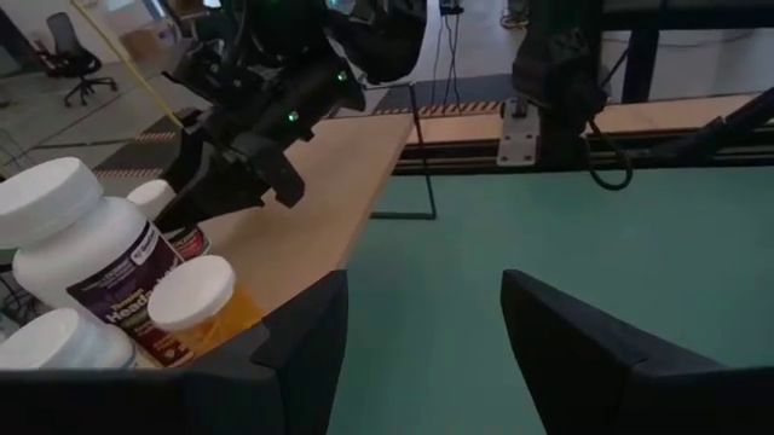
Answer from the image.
Operator: What's the left-right separation from the fingertips to the bottle near 94,255? A rough figure will do. Answer in a sentence.
Robot: Taken left-right from the claw, the bottle near 94,255 is located 0.16 metres left.
Operator: Please report the up or down distance, in the wrist camera image, between the gripper's pointing line and the maroon label near 114,294. A rough figure will do. Answer in a sentence.
Robot: Measured in the wrist cam image, the maroon label near 114,294's vertical distance from the end effector's aim line is 0.05 metres down.
Operator: left or right for the maroon label near 114,294
Answer in a sentence.
Robot: In the photo, the maroon label near 114,294 is found to the left of the gripper.
Operator: how far do I still have to push forward to be even with the bottle near 94,255
A rough figure will do. Answer in a sentence.
Robot: The fingertips would come level with the bottle near 94,255 after a forward move of 0.08 metres.
Operator: Advance the TCP 0.18 metres along its approach direction: would it remain short of the maroon label near 114,294?
Robot: no
